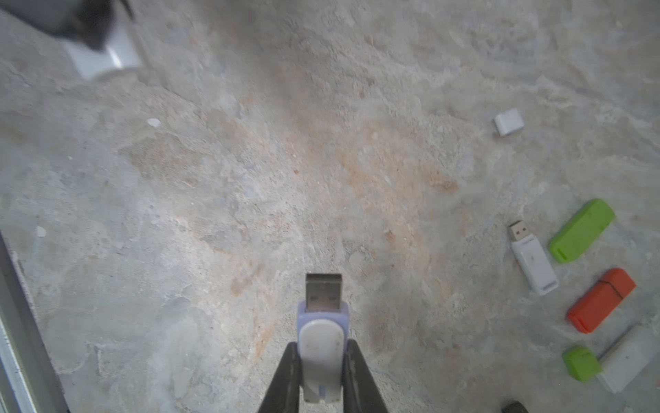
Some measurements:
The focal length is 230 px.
Question: How far is the usb drive at (526, 245) laterally from where the fingertips are? Round it.
Answer: right: 16 centimeters

Question: Tell me which way, left or right, the TCP should go for the red drive at (583, 321).
Answer: right

Question: How far must I push the gripper forward so the fingertips line up with the red drive at (583, 321)? Round it.
Answer: around 7 centimeters

